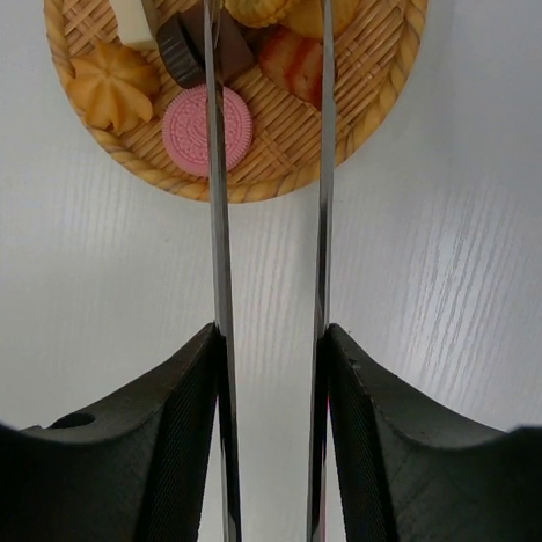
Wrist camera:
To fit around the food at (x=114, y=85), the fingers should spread 0.037m.
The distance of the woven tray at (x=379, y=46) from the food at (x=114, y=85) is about 0.122m.
